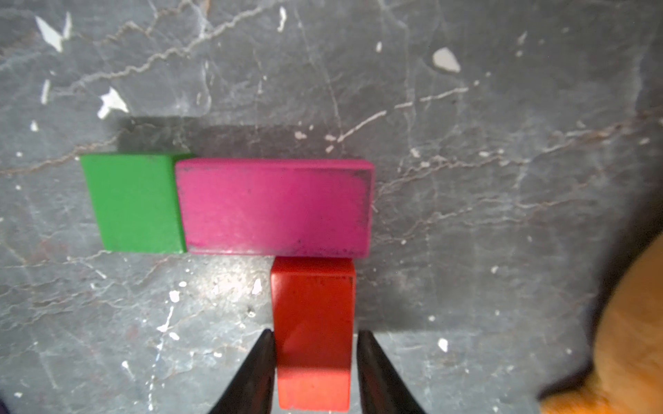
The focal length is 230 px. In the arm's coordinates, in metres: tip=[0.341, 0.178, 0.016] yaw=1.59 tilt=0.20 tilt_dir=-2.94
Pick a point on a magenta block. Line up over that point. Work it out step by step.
Magenta block: at (270, 207)
Spot straight below the gripper: (322, 339)
Error right in the picture ~ -0.016 m
Error up in the picture ~ 0.054 m
Picture right, in the arm's axes = (cos(yaw), sin(yaw)) = (cos(1.59), sin(1.59)) = (-0.019, 1.000)
Picture up, in the arm's axes = (-sin(yaw), cos(yaw)) = (-1.000, -0.019)
Move = error right * picture right + error up * picture up = -0.016 * (-0.019, 1.000) + 0.054 * (-1.000, -0.019) = (-0.054, -0.017) m
Target = tip + move = (0.341, 0.178) + (-0.054, -0.017) = (0.287, 0.161) m
Distance to move = sqrt((-0.054)**2 + (-0.017)**2) = 0.057 m
Lined up to begin with (within 0.02 m)? 0.057 >= 0.02, so no
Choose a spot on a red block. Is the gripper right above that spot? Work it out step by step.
Red block: at (311, 282)
Spot straight below the gripper: (322, 339)
Error right in the picture ~ -0.002 m
Error up in the picture ~ 0.032 m
Picture right, in the arm's axes = (cos(yaw), sin(yaw)) = (cos(1.59), sin(1.59)) = (-0.019, 1.000)
Picture up, in the arm's axes = (-sin(yaw), cos(yaw)) = (-1.000, -0.019)
Move = error right * picture right + error up * picture up = -0.002 * (-0.019, 1.000) + 0.032 * (-1.000, -0.019) = (-0.032, -0.003) m
Target = tip + move = (0.341, 0.178) + (-0.032, -0.003) = (0.309, 0.175) m
Distance to move = sqrt((-0.032)**2 + (-0.003)**2) = 0.032 m
Lined up (within 0.02 m)? 0.032 >= 0.02, so no
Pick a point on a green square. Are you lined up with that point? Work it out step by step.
Green square: at (132, 187)
Spot straight below the gripper: (322, 339)
Error right in the picture ~ -0.059 m
Error up in the picture ~ 0.060 m
Picture right, in the arm's axes = (cos(yaw), sin(yaw)) = (cos(1.59), sin(1.59)) = (-0.019, 1.000)
Picture up, in the arm's axes = (-sin(yaw), cos(yaw)) = (-1.000, -0.019)
Move = error right * picture right + error up * picture up = -0.059 * (-0.019, 1.000) + 0.060 * (-1.000, -0.019) = (-0.059, -0.060) m
Target = tip + move = (0.341, 0.178) + (-0.059, -0.060) = (0.282, 0.118) m
Distance to move = sqrt((-0.059)**2 + (-0.060)**2) = 0.084 m
Lined up (within 0.02 m)? 0.084 >= 0.02, so no
